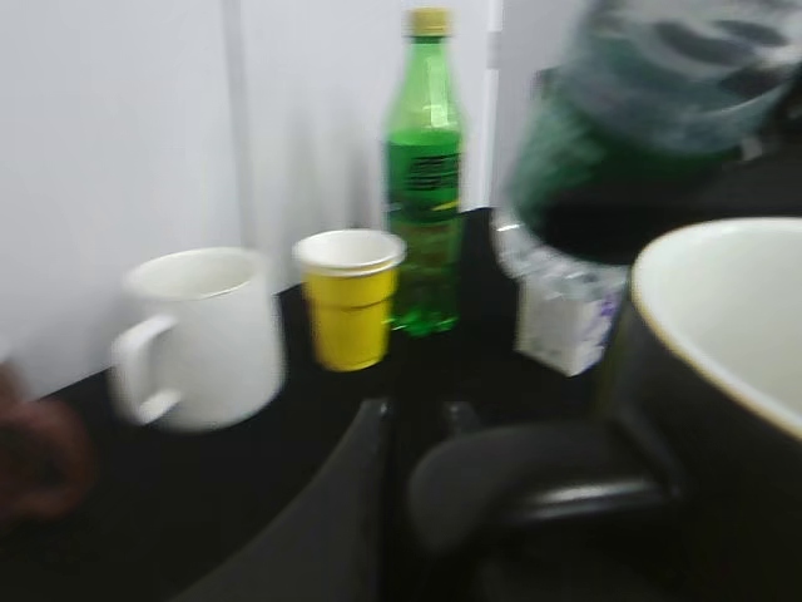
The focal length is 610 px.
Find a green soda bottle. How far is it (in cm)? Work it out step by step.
Location: (424, 132)
Endpoints: (387, 172), (459, 172)
Size in pixels = 459 − 387 = 72 px
Physical size ≈ 5.2 cm
Distance from the camera = focal length × physical size / size in pixels = 610 × 5.2 / 72 = 44.1 cm
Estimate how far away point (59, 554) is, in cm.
28.0
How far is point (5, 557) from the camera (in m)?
0.275
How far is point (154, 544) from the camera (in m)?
0.287
